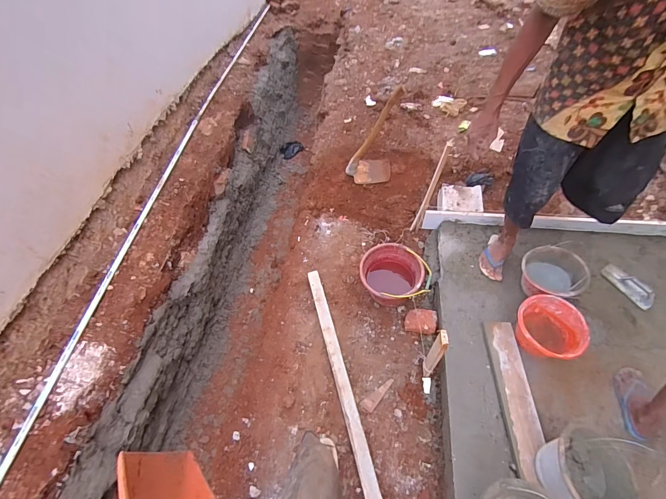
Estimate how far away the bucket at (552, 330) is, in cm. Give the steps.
Opposite edges: (514, 329), (589, 329)
Real span ≈ 28.8 cm
Span in pixels = 589 − 514 = 75 px
Focal length ≈ 340 px
Distance = focal length × real span ÷ span in pixels = 340 × 28.8 ÷ 75 = 130.6 cm
